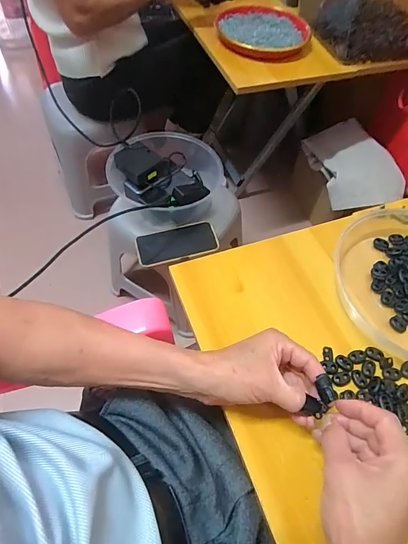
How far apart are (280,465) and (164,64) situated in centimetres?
95.8

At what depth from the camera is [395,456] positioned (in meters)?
0.25

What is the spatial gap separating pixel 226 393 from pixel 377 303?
25.2 cm

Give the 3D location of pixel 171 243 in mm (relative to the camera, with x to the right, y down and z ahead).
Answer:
(-70, -63, 803)

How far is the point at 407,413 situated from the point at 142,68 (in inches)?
38.16

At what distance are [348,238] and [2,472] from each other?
481 mm

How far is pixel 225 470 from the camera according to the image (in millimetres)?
336

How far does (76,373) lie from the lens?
0.35 meters

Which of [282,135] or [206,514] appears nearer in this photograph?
[206,514]

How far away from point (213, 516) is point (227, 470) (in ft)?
0.18

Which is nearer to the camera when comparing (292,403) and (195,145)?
(292,403)

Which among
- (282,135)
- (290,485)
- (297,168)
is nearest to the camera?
(290,485)

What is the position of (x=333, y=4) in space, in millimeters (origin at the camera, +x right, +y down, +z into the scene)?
(324, -657, 880)

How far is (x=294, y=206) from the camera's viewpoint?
4.321 feet

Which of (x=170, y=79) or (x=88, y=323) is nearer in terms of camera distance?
(x=88, y=323)

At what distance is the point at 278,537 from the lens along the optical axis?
0.31 meters

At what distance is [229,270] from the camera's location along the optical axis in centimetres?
45.3

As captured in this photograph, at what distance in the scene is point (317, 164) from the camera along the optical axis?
3.517 feet

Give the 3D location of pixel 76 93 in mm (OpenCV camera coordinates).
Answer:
(-323, -455, 940)

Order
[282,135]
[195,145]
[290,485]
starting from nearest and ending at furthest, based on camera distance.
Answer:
1. [290,485]
2. [195,145]
3. [282,135]

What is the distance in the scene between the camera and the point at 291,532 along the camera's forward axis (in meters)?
0.31

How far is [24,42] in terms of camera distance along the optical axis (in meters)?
1.77

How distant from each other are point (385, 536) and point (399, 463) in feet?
0.16
